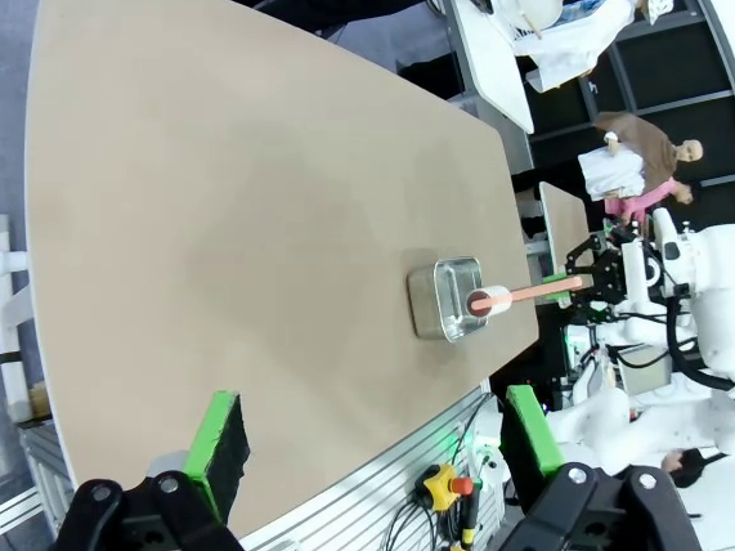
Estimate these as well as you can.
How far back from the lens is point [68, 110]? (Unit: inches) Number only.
12.8

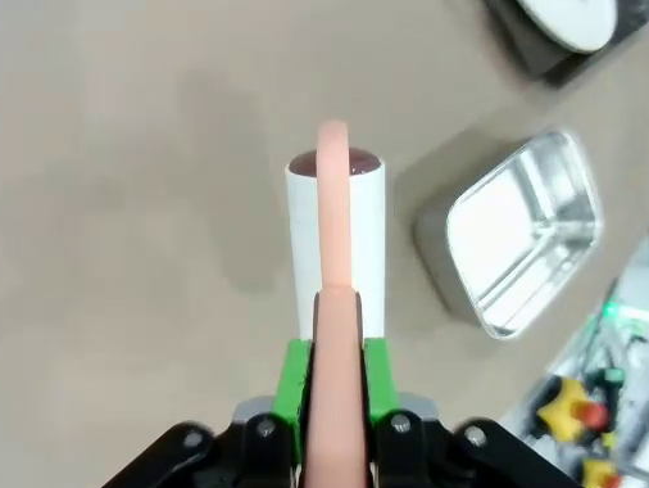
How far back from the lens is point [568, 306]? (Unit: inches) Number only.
18.4

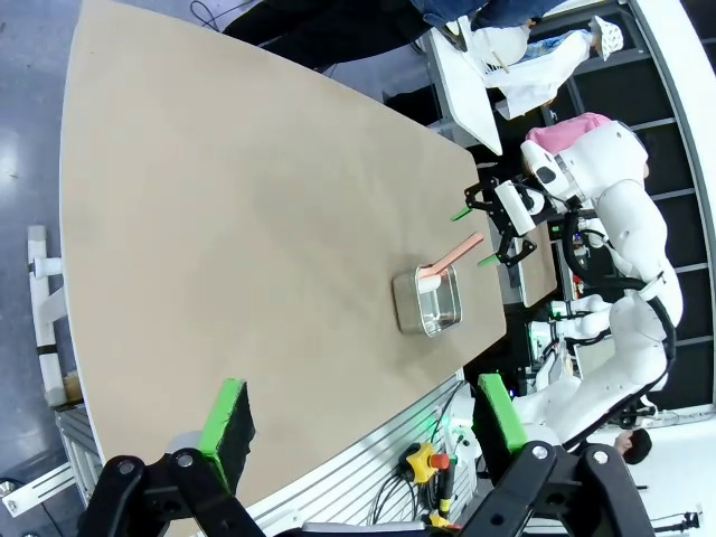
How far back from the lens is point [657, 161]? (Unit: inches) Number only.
146.9

